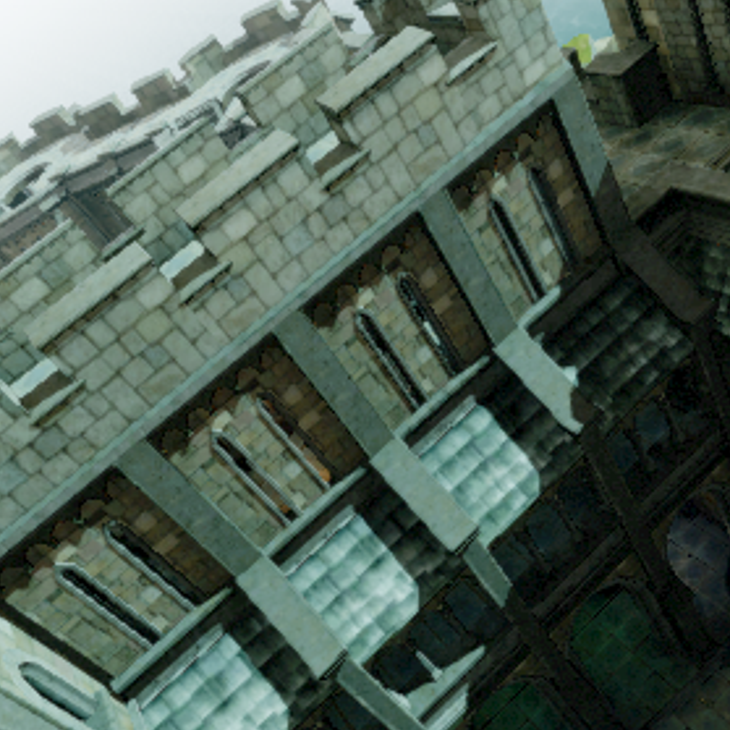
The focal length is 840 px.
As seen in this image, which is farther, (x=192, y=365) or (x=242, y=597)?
(x=242, y=597)

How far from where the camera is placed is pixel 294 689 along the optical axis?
15270mm

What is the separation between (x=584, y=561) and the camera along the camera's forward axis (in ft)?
58.2

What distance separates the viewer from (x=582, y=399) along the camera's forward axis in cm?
1579

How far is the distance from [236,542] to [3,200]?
1544 inches

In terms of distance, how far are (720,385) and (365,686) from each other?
31.7 ft

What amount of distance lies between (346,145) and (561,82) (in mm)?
4084

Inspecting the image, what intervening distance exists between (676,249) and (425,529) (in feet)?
25.4

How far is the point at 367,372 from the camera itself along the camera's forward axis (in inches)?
594

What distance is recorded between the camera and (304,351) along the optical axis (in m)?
14.1

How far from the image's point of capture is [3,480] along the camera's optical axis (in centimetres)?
1253

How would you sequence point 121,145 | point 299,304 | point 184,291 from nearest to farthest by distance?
point 184,291
point 299,304
point 121,145

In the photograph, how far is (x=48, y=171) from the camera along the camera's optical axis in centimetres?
4647

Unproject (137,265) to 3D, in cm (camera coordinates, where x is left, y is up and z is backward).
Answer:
(324, 141, -1234)

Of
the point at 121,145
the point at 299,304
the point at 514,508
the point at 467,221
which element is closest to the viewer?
the point at 299,304

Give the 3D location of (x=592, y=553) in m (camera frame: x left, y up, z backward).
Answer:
(-4.97, -4.11, -17.79)

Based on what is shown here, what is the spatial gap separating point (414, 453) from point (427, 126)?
241 inches

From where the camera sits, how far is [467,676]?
17.2 m

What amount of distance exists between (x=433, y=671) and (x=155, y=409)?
26.8 feet

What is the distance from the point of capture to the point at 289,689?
15.3 metres

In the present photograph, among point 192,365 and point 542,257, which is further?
point 542,257

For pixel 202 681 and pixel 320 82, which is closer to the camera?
pixel 202 681

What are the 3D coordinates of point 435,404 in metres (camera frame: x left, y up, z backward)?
(-1.38, -0.76, -15.83)
